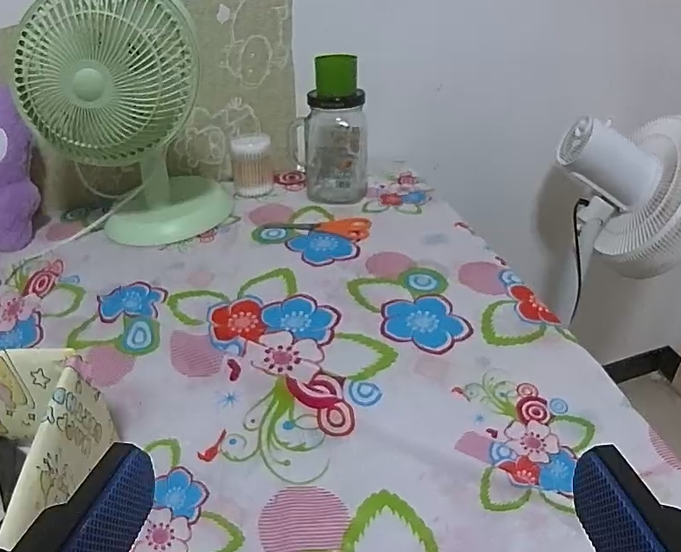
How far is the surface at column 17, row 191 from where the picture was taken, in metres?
0.603
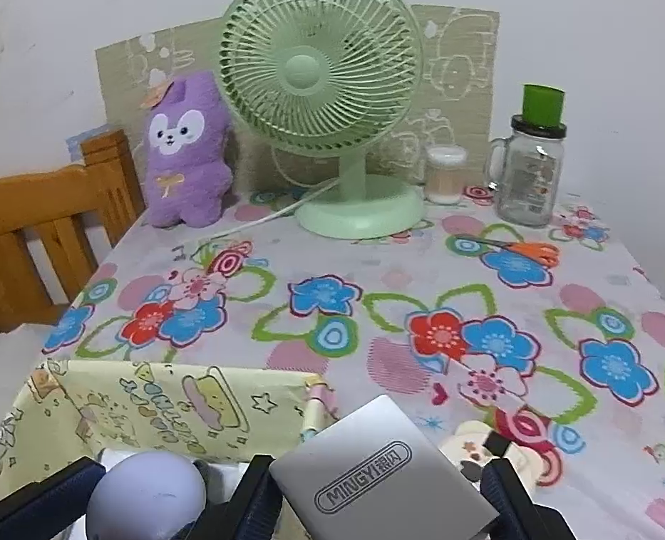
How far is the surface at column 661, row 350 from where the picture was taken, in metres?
0.332
